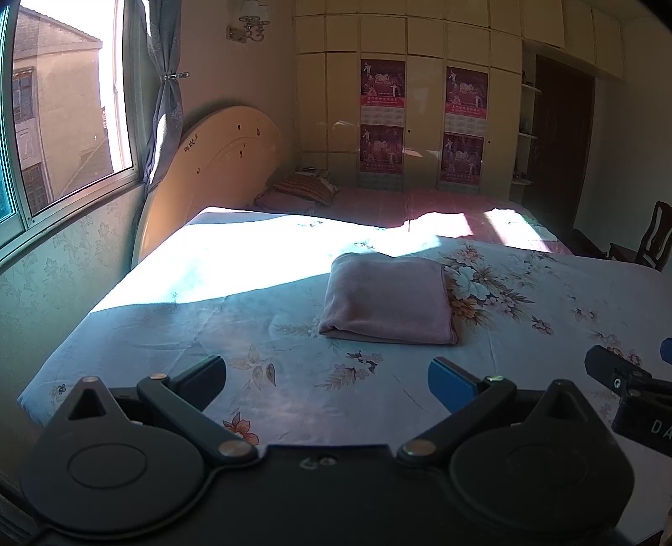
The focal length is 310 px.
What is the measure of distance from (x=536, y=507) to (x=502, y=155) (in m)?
3.122

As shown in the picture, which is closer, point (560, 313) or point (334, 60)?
point (560, 313)

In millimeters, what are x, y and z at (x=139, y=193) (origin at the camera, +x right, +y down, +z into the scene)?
(-739, -359, 1021)

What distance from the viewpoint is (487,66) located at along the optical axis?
1.989 metres

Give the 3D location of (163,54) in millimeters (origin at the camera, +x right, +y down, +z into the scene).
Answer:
(-637, -889, 831)

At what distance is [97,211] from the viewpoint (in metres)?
0.832

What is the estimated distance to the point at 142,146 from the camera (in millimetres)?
999

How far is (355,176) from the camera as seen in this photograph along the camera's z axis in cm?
279.5

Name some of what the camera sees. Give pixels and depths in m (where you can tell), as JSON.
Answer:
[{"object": "pink cloth", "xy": [388, 299], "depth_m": 0.576}, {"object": "bed", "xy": [176, 336], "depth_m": 0.516}, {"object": "window", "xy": [63, 105]}, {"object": "rounded headboard", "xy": [219, 167], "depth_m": 1.456}]

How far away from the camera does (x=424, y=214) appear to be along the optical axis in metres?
1.763

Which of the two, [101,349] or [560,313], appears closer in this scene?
[101,349]

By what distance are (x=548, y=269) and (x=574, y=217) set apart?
10.928 feet

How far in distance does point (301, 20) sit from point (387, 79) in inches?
37.67

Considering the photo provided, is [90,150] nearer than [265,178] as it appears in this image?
Yes

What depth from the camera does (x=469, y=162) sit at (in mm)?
2525

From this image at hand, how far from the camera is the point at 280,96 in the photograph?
2.142 meters

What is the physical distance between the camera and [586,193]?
267.3cm

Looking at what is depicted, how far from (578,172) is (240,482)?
413.6 centimetres
